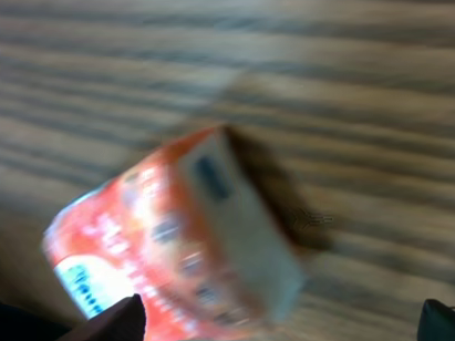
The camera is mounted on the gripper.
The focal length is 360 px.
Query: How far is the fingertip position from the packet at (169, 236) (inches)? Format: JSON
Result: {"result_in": 1.4}
